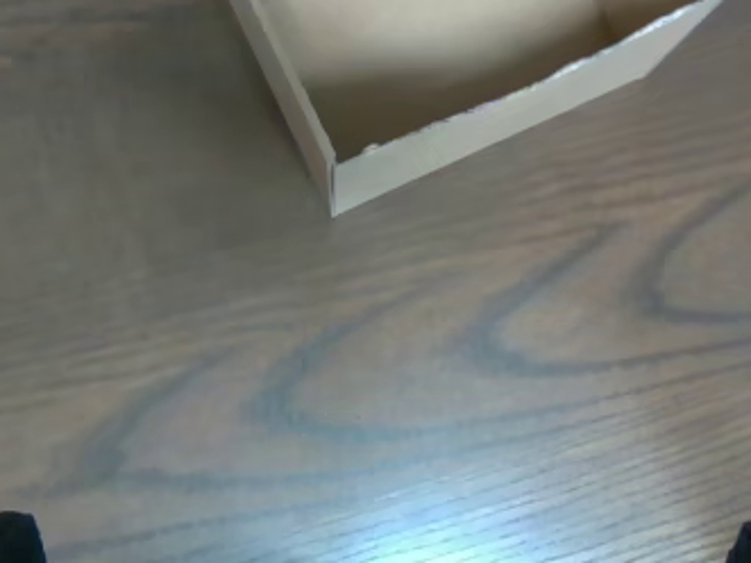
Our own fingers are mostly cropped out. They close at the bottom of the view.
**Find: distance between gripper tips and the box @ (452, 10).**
Looks like 37.0 cm.

